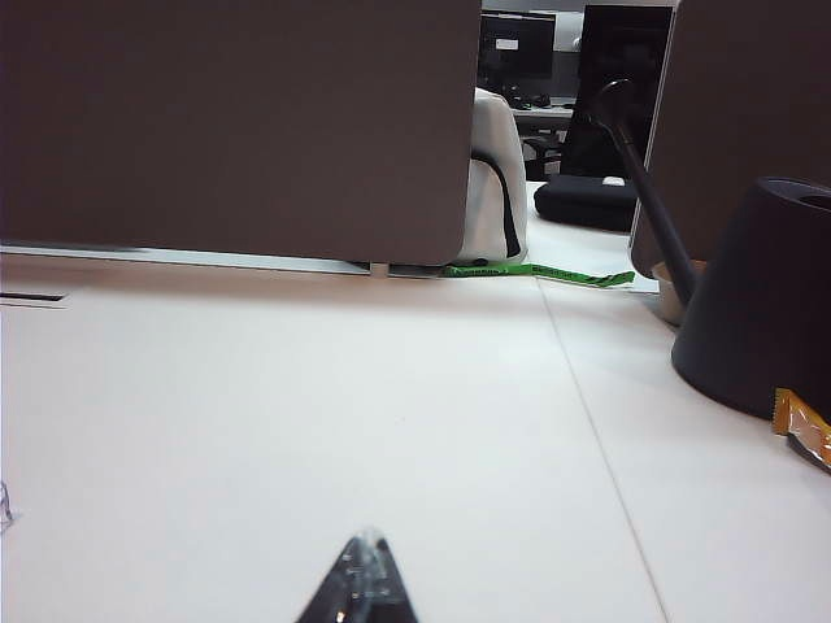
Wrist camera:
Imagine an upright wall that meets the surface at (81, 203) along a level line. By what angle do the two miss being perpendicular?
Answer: 89 degrees.
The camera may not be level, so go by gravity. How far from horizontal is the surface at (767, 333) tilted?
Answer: 82 degrees.
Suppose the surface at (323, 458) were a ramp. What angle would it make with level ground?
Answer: 0 degrees.
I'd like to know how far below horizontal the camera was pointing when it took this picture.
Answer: 23 degrees.
